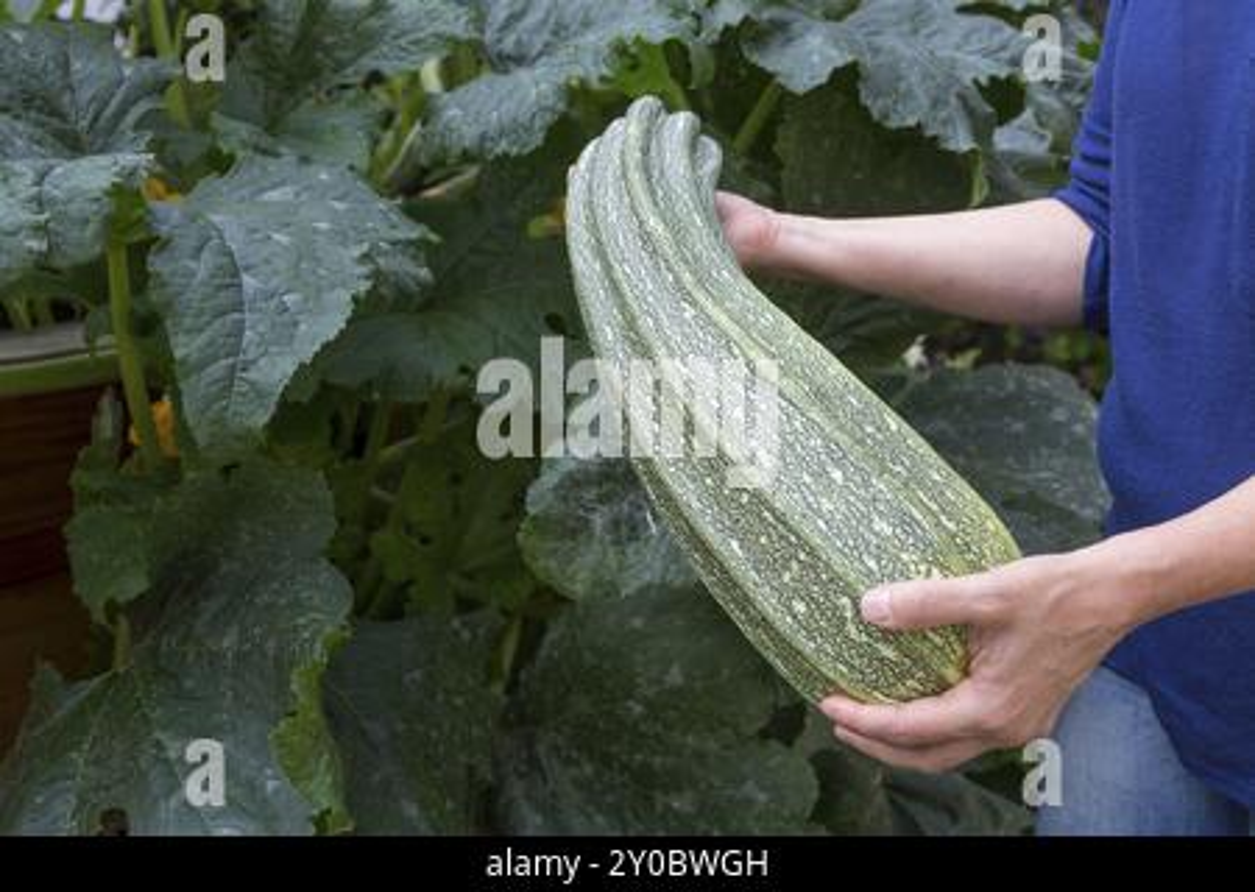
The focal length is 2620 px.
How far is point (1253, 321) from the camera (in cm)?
151.2
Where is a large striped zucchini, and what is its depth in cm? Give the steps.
Pixel: (824, 433)
Edges: (601, 137), (924, 695)
Size in the image = sqrt((924 - 601)^2 + (695 - 137)^2) = 645 px
Real size ≈ 37.4 cm
Distance from the camera = focal length * real size / size in the image = 2620 * 37.4 / 645 = 151.9 cm
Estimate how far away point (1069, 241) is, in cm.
173.3
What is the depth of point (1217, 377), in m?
1.541
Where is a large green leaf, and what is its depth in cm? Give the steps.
Pixel: (648, 726)
Edges: (511, 709), (804, 759)
Size in the image = sqrt((804 - 511)^2 + (759 - 709)^2) = 297 px
Real size ≈ 21.6 cm
Distance from the camera = focal length * real size / size in the image = 2620 * 21.6 / 297 = 190.5 cm
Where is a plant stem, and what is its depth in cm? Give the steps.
Pixel: (129, 355)
Edges: (110, 241), (151, 466)
Size in the image = sqrt((151 - 110)^2 + (466 - 241)^2) = 229 px
Real size ≈ 15.6 cm
Distance from the camera = focal length * real size / size in the image = 2620 * 15.6 / 229 = 178.5 cm
